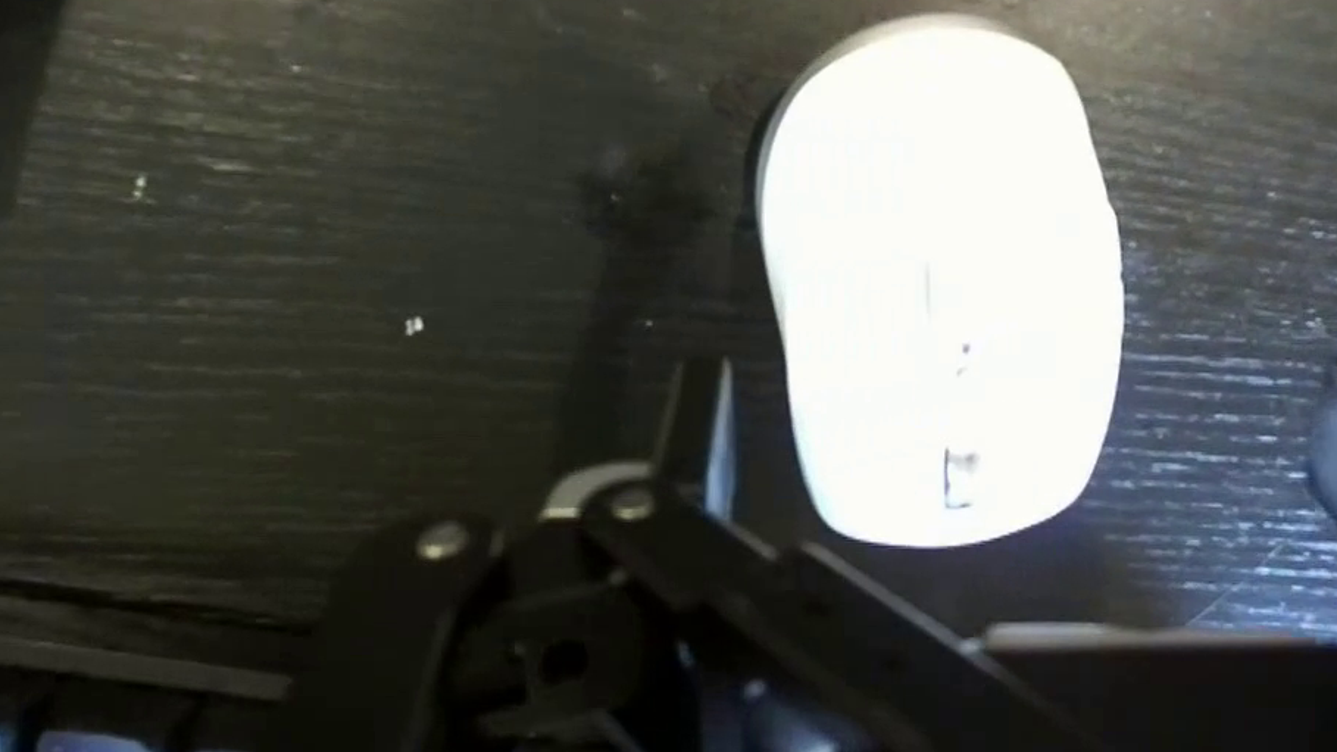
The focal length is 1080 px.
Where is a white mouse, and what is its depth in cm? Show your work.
Position in the image: (934, 217)
Opposite edges: (903, 19), (991, 537)
Apparent span = sqrt((991 - 903)^2 + (537 - 19)^2) = 525 px
Real span ≈ 9.5 cm
Depth = focal length * real span / apparent span = 1080 * 9.5 / 525 = 19.5 cm
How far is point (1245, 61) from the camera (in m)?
0.209
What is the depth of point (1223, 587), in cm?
22.9
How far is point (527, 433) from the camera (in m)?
0.208
